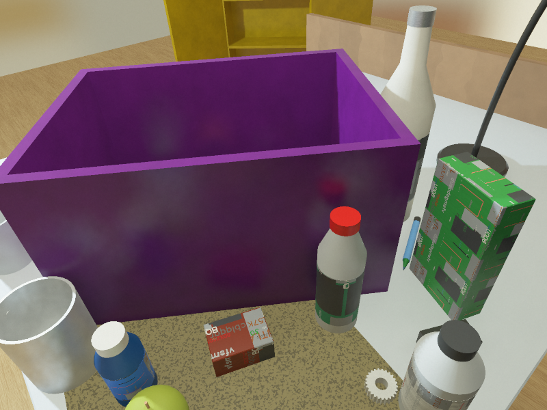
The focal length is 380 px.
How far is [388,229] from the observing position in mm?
428

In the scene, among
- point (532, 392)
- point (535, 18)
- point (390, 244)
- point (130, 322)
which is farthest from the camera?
point (532, 392)

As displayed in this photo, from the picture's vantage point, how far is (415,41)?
0.450 metres

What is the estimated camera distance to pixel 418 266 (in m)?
0.504

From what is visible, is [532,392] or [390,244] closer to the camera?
[390,244]

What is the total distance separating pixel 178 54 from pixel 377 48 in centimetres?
107.3

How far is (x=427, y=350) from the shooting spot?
12.85 inches

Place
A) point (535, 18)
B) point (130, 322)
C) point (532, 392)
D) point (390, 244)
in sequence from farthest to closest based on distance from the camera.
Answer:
point (532, 392), point (535, 18), point (130, 322), point (390, 244)

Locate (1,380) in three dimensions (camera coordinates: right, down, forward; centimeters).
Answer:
(-97.9, 63.0, 137.2)

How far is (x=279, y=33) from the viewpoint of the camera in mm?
2121

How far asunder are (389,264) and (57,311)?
0.398m

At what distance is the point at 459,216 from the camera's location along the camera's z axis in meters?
0.406

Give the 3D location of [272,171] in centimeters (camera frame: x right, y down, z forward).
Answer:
(-0.1, -3.2, 36.3)

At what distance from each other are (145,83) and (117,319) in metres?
0.345

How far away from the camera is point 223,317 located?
1.574 ft

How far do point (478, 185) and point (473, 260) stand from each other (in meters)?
0.082

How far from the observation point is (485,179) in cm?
38.2

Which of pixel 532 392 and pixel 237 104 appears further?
pixel 532 392

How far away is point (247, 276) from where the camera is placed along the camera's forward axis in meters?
0.453

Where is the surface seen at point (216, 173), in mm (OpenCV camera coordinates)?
(-54, -29, 358)

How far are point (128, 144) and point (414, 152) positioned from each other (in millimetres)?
472
